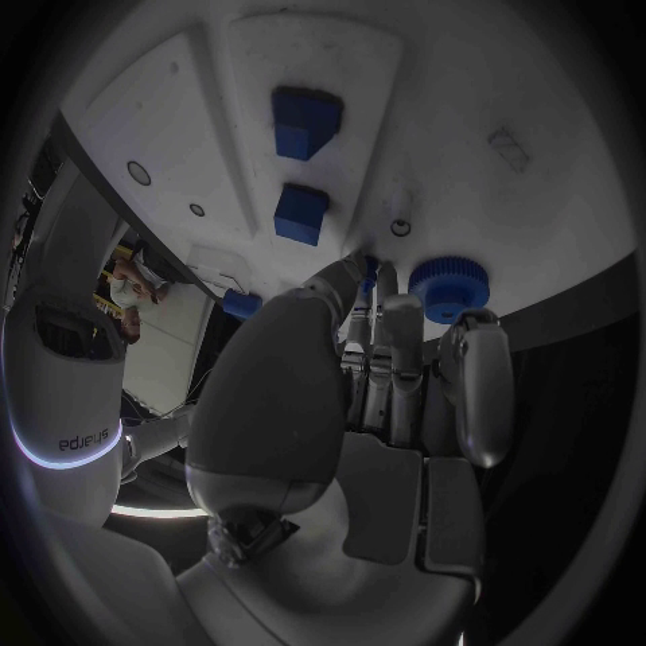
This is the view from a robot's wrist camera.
Prompt: With the spot at pixel column 263, row 240 as zero, what's the depth of the spot at pixel column 203, row 308?
Response: 126.0 centimetres

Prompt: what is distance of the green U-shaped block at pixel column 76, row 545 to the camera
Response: I can't answer that: there isn't a green U-shaped block in the photo.

Prompt: Does this frame include the blue gear? True or false?
Response: true

